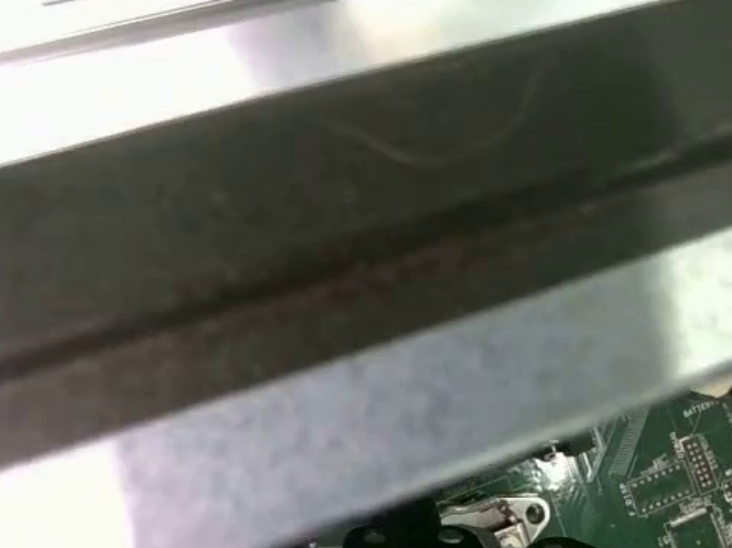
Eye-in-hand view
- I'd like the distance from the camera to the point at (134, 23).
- 20.4 cm
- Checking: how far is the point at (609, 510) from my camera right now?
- 18.1 cm
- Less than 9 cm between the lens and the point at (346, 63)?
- Nope
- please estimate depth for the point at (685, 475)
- 18.5 cm
